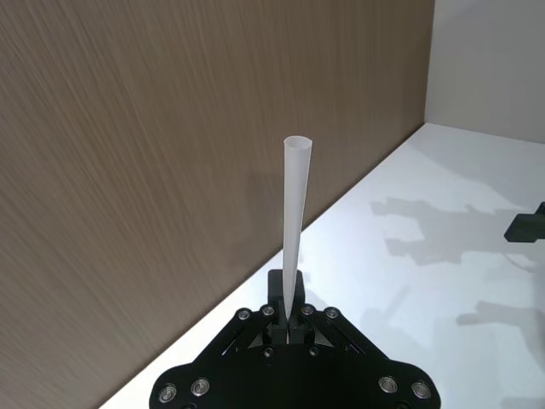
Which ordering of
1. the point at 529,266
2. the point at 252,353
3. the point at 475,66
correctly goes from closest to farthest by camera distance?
the point at 252,353 → the point at 529,266 → the point at 475,66

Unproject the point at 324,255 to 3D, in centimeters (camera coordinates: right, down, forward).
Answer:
(7.7, 7.1, 48.5)

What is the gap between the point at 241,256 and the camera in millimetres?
455

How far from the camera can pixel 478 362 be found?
1.097 ft

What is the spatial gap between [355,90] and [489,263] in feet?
0.996

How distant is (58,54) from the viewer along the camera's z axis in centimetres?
23.4

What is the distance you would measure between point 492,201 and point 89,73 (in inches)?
21.65

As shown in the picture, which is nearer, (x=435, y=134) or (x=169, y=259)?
(x=169, y=259)

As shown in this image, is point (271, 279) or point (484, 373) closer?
point (271, 279)

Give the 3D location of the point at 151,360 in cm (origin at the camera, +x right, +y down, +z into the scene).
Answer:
(-14.6, 18.7, 40.2)

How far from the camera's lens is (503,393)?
310 millimetres

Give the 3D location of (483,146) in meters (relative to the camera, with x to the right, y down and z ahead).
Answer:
(0.404, -0.115, 0.634)

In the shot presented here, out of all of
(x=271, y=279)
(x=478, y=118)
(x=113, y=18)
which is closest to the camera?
(x=271, y=279)

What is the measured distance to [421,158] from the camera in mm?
637

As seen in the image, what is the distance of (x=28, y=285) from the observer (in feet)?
0.895

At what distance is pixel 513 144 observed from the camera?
24.44 inches

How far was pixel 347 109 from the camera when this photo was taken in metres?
0.513

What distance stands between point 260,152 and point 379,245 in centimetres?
22.0

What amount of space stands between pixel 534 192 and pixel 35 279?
0.649 meters

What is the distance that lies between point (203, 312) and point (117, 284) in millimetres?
138

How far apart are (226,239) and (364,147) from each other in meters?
0.311

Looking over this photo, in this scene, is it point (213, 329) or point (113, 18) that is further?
point (213, 329)

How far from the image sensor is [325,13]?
0.407m
